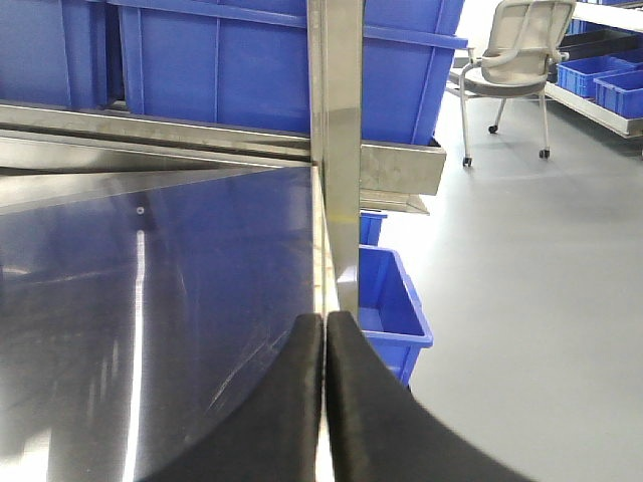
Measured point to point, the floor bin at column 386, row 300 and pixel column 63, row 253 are 92.7 cm apart.
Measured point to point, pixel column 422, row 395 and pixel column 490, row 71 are 196.1 cm apart.
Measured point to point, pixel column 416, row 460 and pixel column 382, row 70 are 69.4 cm apart.
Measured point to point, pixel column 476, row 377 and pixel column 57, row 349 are 126.9 cm apart.
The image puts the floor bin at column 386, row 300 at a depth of 126.7 cm.
